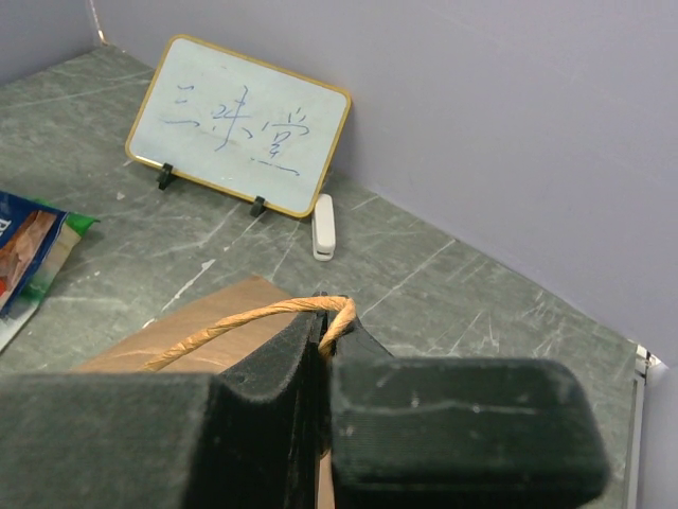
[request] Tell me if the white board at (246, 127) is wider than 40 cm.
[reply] No
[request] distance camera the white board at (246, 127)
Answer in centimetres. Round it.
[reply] 63 cm
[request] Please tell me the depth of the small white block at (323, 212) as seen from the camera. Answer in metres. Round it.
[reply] 0.62 m
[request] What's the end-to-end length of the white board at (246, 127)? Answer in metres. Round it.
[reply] 0.30 m
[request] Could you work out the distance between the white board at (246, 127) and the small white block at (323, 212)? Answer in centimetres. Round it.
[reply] 18 cm
